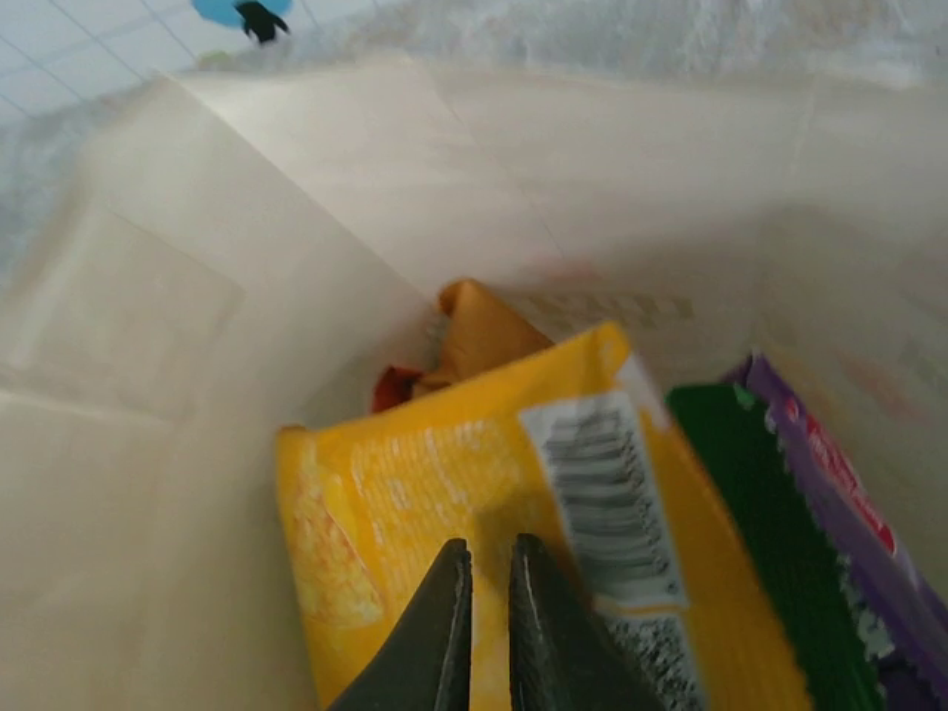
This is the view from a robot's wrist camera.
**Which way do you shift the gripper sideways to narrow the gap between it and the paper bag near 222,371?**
Left

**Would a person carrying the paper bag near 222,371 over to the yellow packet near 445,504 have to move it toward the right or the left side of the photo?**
Right

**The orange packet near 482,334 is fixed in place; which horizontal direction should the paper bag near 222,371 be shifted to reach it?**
Right

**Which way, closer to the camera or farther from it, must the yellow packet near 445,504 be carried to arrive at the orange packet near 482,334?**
Farther

